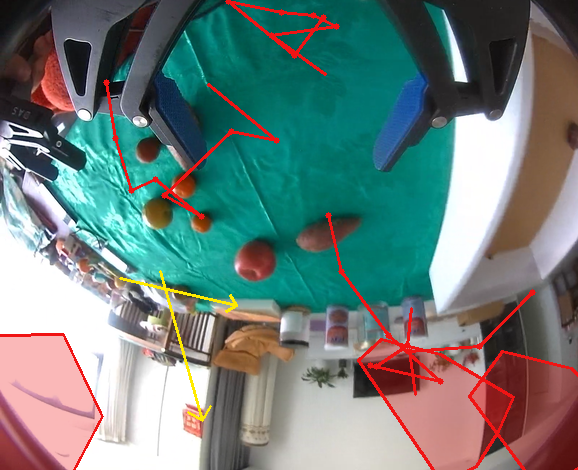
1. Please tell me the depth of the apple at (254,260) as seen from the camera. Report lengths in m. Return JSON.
{"answer_m": 0.338}
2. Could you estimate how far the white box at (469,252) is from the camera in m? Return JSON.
{"answer_m": 0.199}
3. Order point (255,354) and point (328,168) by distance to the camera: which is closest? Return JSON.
{"answer": "point (328,168)"}
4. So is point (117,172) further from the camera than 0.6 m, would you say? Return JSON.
{"answer": false}
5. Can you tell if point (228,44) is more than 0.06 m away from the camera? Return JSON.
{"answer": true}
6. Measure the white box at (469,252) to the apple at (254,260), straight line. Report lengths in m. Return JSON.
{"answer_m": 0.298}
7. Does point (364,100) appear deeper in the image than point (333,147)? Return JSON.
{"answer": false}
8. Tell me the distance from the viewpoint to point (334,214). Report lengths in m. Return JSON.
{"answer_m": 0.305}
